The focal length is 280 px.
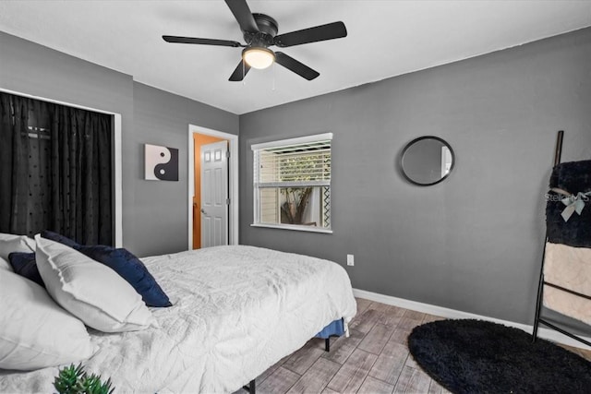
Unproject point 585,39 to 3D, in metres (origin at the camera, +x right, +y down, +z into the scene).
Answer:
(2.26, -1.23, 2.14)

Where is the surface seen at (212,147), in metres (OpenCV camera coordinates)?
(-1.36, -0.82, 4.54)

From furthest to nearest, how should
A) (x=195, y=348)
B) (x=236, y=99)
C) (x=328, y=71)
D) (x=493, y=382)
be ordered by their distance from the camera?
1. (x=236, y=99)
2. (x=328, y=71)
3. (x=493, y=382)
4. (x=195, y=348)

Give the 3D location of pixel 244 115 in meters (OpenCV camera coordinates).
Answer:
(-0.80, -1.26, 4.29)

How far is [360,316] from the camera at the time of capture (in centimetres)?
272

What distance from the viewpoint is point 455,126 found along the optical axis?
2.66 m

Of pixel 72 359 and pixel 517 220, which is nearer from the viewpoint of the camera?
pixel 72 359

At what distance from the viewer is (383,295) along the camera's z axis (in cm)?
309

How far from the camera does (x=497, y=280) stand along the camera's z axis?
247cm

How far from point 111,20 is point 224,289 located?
2.12 m

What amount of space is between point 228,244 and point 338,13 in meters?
3.36

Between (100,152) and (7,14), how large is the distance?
1.19 metres

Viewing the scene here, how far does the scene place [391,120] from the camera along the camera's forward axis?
3023 millimetres

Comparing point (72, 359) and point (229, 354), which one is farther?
point (229, 354)

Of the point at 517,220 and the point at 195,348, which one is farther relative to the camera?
the point at 517,220

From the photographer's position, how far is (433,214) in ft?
9.14

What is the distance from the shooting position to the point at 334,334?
215cm

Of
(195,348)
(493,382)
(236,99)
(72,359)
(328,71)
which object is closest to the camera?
(72,359)

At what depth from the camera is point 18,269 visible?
1.19 metres

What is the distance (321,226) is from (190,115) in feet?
7.47

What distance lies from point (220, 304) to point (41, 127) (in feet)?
7.97

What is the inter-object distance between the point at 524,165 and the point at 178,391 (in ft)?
9.60

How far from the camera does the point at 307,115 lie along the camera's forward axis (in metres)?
3.64
